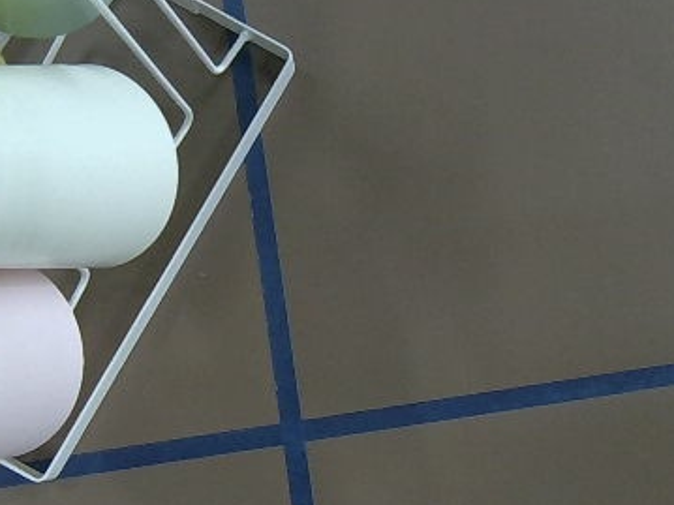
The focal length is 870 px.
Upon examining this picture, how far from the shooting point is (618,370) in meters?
0.392

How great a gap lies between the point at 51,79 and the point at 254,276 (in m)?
0.145

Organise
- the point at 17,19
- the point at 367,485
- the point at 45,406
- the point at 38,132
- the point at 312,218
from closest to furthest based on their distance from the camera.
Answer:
the point at 38,132 → the point at 45,406 → the point at 17,19 → the point at 367,485 → the point at 312,218

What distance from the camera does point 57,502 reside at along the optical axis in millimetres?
395

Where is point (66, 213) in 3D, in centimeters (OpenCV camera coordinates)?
(-8.6, -1.2, 28.2)

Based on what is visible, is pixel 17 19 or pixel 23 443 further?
pixel 17 19

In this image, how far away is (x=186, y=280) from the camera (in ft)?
1.350

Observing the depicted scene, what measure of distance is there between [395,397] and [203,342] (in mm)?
92

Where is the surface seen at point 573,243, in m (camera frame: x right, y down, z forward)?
(0.110, -0.004, 0.405)

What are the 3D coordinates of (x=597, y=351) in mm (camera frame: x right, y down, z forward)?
(120, 45, 394)

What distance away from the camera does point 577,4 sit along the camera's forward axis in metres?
0.427

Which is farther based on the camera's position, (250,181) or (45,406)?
(250,181)

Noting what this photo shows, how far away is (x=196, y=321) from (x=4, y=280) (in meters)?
0.120

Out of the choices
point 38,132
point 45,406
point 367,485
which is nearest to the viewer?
point 38,132

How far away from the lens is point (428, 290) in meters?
0.404

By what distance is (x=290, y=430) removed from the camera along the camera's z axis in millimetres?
395

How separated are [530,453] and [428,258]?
10.1 centimetres

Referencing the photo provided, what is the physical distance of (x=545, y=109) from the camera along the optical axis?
16.43 inches

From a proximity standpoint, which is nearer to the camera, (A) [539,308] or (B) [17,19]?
(B) [17,19]

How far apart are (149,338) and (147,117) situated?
0.127 metres

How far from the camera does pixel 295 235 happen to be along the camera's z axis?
413 millimetres

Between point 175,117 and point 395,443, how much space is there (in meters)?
0.186

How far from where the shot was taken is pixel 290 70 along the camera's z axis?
425mm
